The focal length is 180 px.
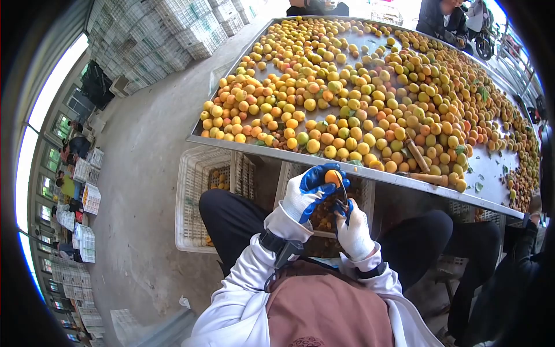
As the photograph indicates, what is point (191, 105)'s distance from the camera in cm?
147.1

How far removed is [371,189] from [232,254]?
1.643 feet

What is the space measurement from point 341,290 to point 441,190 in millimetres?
380

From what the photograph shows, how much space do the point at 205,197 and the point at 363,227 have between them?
0.421m

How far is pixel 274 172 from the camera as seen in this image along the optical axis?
0.980 meters

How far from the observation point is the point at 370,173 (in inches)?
16.28

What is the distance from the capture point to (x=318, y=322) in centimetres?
19.9

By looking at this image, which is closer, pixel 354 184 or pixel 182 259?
pixel 354 184

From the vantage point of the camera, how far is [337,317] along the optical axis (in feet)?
0.673

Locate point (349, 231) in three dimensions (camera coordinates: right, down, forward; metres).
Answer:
(0.128, 0.115, 0.321)

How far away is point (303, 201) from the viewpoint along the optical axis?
1.078ft

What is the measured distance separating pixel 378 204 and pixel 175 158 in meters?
1.437

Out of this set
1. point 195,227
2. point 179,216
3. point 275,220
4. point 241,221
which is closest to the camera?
point 275,220

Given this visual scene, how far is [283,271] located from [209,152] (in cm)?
73.7

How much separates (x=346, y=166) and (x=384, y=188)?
546 mm

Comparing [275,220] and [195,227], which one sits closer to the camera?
[275,220]

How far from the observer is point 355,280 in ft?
1.099

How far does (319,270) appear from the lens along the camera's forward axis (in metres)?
0.402

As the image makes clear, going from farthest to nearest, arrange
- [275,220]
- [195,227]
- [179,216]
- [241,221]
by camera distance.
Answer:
[195,227]
[179,216]
[241,221]
[275,220]

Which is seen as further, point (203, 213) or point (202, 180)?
point (202, 180)

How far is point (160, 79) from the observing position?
1.870m

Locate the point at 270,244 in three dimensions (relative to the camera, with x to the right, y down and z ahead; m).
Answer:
(-0.028, 0.147, 0.346)

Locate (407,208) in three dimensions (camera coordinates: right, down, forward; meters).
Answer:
(0.576, 0.165, 0.672)
